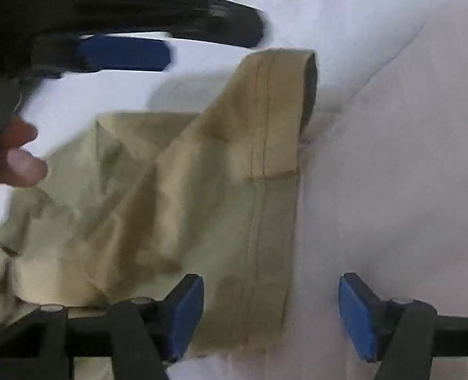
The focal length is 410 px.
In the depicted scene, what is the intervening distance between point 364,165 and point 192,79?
14.6 cm

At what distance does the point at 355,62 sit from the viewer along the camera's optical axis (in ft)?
0.62

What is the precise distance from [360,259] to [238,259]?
5.0 centimetres

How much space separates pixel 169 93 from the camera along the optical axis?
273 millimetres

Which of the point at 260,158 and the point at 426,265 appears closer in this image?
the point at 426,265

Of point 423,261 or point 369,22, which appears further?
point 369,22

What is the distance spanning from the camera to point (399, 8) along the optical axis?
188 millimetres

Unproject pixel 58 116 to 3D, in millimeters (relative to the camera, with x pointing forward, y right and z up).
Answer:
(381, -179, 73)

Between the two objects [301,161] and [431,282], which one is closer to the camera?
[431,282]

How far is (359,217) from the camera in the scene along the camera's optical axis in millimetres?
155

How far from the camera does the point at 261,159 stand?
0.18 meters

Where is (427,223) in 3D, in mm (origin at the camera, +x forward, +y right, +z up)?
(137, 71, -12)

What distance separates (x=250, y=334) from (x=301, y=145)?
0.09 metres

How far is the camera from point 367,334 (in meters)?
0.09

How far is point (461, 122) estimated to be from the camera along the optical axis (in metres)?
0.14

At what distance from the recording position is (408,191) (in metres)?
0.15

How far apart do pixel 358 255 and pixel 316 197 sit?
0.03 m

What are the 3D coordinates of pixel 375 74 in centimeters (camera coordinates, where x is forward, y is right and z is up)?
(17.9, 6.6, 5.5)

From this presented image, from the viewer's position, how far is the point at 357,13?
0.667 ft

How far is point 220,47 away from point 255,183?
0.13 meters
